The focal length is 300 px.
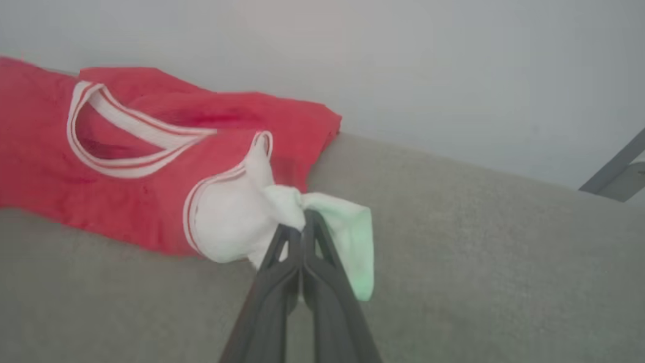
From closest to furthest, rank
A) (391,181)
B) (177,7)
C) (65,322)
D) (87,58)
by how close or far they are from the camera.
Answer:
(65,322) → (391,181) → (177,7) → (87,58)

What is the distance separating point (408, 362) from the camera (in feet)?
0.672

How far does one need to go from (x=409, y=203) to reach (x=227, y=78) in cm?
35.1

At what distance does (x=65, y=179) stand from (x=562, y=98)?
1.768 ft

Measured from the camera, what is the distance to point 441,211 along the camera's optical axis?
28.0 centimetres

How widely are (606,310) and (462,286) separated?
0.344 feet

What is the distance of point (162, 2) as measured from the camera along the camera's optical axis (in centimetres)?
39.5

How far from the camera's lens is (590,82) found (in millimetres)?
349

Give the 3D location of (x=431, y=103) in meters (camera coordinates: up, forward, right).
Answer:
(0.106, 0.418, 0.147)

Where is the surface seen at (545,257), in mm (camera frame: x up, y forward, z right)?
(-61, 257, 178)

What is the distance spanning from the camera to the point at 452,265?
0.813 feet

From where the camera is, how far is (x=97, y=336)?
0.673 feet

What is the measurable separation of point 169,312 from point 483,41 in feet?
1.335

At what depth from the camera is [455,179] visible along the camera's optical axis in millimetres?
305

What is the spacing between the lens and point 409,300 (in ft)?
0.752

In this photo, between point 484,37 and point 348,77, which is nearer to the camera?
point 484,37

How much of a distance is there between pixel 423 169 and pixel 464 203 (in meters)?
0.048

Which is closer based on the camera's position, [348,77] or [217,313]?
[217,313]

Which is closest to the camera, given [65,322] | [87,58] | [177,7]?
[65,322]

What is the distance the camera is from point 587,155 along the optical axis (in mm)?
426

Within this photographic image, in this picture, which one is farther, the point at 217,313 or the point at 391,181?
the point at 391,181

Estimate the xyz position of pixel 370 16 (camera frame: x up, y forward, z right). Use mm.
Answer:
(193, 350, 56)

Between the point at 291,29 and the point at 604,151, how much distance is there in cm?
44.4
